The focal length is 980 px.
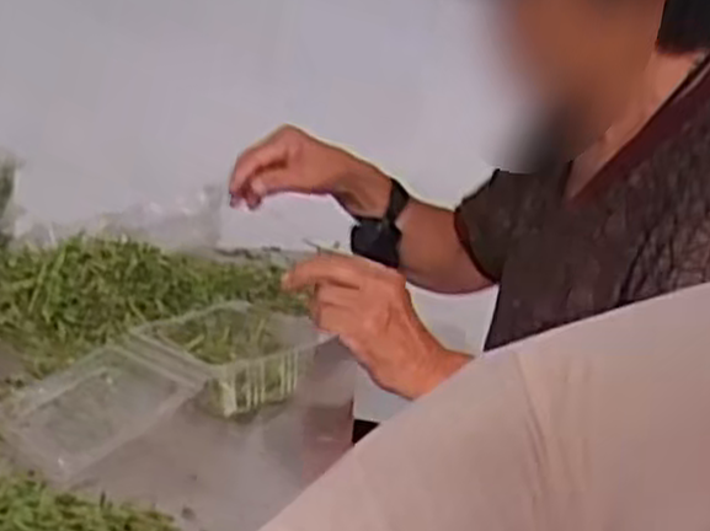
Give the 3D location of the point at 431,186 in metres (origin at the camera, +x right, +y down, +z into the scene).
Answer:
(0.087, -0.090, 1.114)

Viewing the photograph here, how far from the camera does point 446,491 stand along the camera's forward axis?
0.25 m

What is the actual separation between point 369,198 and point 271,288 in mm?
148

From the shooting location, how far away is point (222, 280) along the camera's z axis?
3.181 feet

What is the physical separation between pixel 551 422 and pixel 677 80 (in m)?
0.62

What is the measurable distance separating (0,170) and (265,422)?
491mm

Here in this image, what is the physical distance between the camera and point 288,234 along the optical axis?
1.13 m

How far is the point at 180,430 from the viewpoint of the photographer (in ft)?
2.21

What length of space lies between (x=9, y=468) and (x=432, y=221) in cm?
56.9

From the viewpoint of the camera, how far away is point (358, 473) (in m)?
0.26

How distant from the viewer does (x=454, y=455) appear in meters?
0.26

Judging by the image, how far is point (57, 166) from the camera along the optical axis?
5.516 ft

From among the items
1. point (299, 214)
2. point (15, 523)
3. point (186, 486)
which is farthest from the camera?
point (299, 214)

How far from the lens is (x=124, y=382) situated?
0.73 meters

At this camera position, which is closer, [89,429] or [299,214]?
[89,429]

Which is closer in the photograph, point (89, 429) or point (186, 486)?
point (186, 486)

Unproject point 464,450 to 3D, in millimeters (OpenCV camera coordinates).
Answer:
(30, 50, 262)

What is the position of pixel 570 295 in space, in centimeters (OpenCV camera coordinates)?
(18.6, 2.6, 84.5)

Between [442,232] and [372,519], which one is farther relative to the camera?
[442,232]

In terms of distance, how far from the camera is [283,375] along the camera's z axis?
73.6 centimetres

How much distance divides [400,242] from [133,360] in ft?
1.34

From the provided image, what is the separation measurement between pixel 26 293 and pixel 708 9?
2.138ft

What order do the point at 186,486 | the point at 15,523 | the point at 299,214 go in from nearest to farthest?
the point at 15,523 → the point at 186,486 → the point at 299,214
